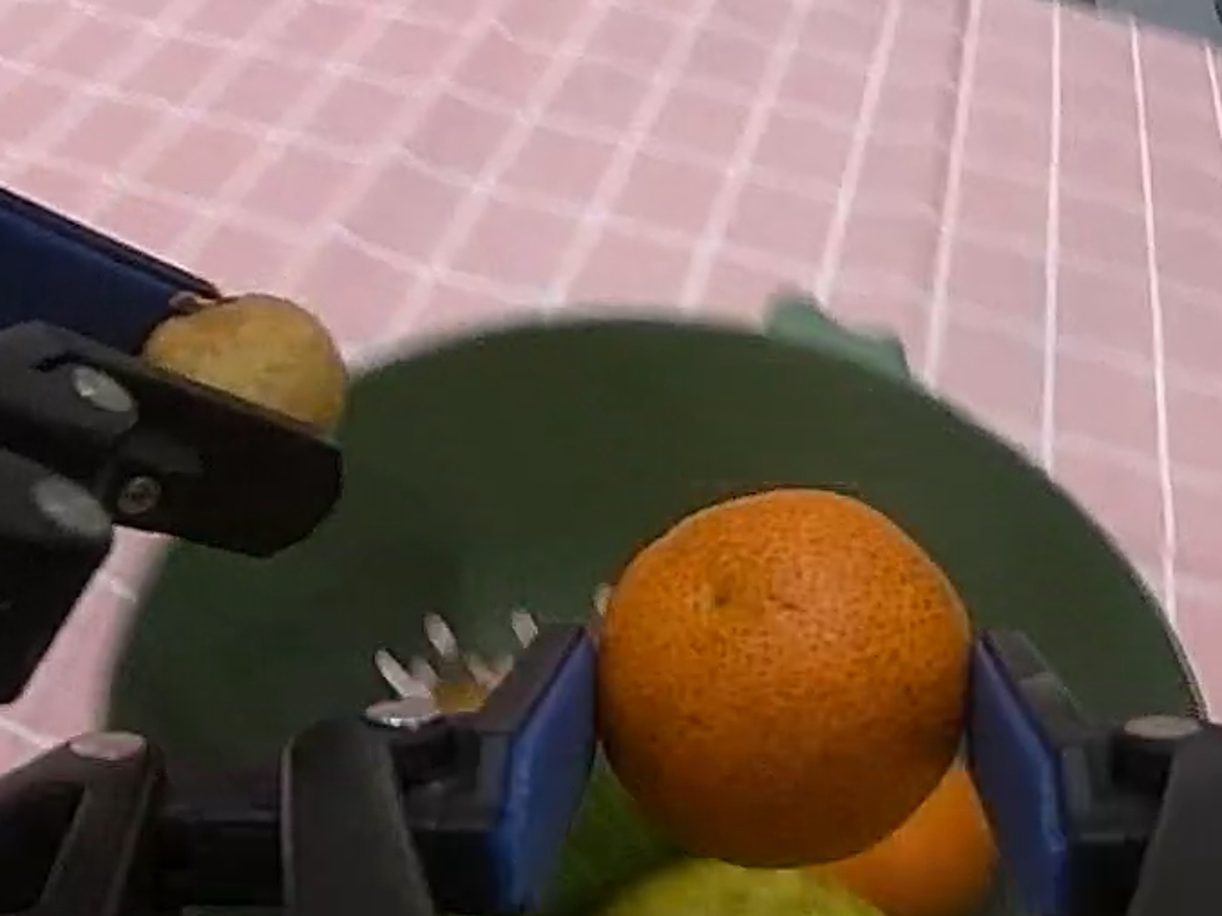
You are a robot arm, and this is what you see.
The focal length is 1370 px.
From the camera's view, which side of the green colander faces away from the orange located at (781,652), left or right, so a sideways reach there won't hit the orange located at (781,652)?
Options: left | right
left
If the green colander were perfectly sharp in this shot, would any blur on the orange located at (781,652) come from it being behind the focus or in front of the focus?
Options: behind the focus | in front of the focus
in front of the focus
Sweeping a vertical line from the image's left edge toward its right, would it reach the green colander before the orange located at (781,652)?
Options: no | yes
yes
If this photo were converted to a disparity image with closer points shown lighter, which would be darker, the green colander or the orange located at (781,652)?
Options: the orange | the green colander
the green colander
